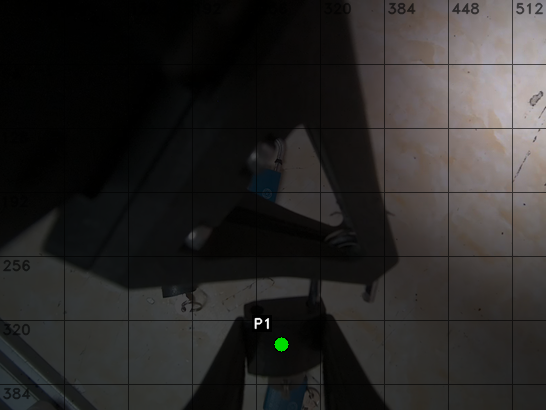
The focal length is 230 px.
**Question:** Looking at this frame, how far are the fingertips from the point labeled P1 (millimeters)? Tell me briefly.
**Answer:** approx 12 mm

